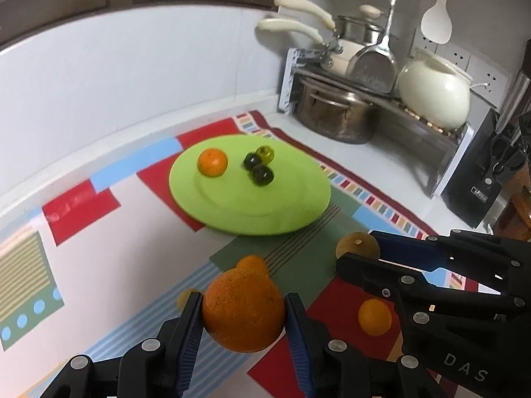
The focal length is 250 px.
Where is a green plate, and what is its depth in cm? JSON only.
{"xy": [227, 203], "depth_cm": 30.9}
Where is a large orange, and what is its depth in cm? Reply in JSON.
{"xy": [243, 307], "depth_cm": 9.5}
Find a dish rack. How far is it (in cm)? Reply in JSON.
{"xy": [398, 121], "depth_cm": 50.8}
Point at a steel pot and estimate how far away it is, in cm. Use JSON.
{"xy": [335, 112], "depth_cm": 42.6}
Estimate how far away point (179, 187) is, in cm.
30.3
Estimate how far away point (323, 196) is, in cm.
31.7
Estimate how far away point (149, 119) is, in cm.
34.6
